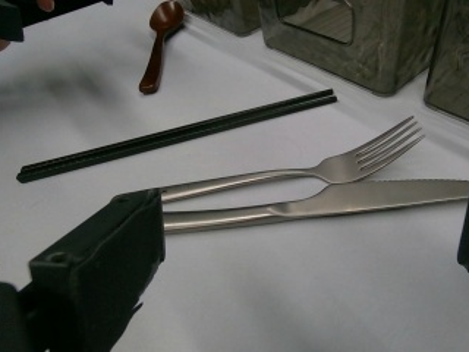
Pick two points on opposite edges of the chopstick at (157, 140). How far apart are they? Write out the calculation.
Physical size ≈ 24.4 cm
Edges: (16, 176), (334, 96)
Size in pixels = √((334 - 16)² + (176 - 96)²) = 328 px
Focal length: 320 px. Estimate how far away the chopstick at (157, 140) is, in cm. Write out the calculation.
Distance = focal length · physical size / size in pixels = 320 · 24.4 / 328 = 23.8 cm
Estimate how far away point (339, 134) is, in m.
0.22
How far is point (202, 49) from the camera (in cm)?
33.1
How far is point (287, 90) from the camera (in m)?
0.26
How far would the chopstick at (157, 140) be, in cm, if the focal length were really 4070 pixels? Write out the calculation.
Distance = focal length · physical size / size in pixels = 4070 · 24.4 / 328 = 302.8 cm
